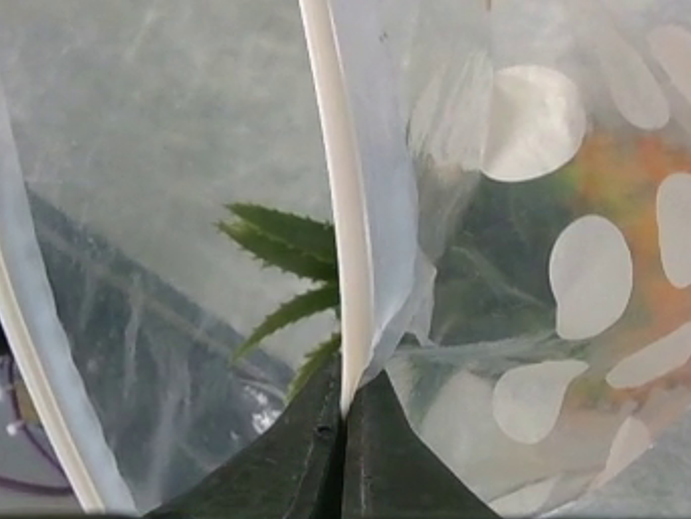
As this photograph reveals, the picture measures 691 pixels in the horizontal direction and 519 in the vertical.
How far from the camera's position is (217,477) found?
9.0cm

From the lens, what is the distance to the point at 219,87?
45.8 cm

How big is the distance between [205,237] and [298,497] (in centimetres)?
41.0

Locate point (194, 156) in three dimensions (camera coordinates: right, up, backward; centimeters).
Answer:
(-8.9, 6.1, -47.8)

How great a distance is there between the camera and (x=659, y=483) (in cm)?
33.8

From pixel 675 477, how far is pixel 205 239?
29.2 centimetres

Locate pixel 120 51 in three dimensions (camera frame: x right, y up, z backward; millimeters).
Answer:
(-140, 130, -504)

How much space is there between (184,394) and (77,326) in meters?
0.116

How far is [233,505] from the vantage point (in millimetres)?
80

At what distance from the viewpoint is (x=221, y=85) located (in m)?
0.457

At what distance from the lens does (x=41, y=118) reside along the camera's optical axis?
0.564 meters

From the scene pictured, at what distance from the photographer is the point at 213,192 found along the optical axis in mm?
475

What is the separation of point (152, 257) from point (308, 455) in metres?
0.437

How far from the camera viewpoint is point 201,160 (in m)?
0.476

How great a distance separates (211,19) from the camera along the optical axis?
45.5cm

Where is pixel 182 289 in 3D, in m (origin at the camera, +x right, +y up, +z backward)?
(-0.102, -0.019, -0.503)

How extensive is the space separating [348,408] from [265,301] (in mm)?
351

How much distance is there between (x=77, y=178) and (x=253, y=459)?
493 millimetres
